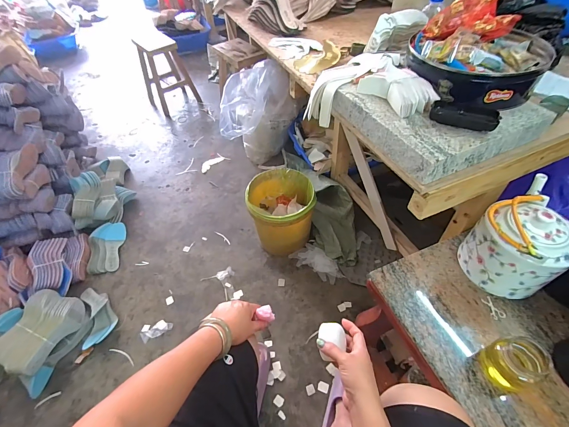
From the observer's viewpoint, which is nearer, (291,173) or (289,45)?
(289,45)

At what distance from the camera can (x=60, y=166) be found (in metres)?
1.350

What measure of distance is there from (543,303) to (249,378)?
617mm

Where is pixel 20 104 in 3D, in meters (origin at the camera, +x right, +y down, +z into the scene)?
(-1.135, -0.469, 1.193)

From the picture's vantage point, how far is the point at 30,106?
1.233 metres

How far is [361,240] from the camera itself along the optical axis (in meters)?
1.238

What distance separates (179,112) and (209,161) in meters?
0.686

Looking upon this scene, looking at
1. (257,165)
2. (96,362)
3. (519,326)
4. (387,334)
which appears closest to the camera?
(519,326)

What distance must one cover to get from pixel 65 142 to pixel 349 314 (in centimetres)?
165.3

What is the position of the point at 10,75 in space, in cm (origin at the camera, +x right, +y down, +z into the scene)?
(-120.5, -60.7, 121.8)

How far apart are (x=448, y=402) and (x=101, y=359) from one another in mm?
1090

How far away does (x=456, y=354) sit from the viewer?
541 millimetres

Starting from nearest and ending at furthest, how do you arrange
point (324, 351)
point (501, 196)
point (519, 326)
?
point (324, 351), point (519, 326), point (501, 196)

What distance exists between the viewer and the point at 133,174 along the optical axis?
5.477 ft

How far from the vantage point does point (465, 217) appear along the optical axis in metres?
0.686

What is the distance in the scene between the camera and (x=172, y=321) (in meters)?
1.087

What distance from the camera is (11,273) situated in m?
1.091

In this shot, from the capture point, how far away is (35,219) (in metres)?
1.222

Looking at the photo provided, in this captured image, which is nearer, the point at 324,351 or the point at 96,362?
the point at 324,351

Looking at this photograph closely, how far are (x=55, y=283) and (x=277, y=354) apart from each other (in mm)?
928

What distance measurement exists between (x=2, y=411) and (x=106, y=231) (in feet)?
2.244

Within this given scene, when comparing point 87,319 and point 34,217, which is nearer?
point 87,319

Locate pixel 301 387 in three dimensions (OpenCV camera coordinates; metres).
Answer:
(0.056, 0.562, 0.923)
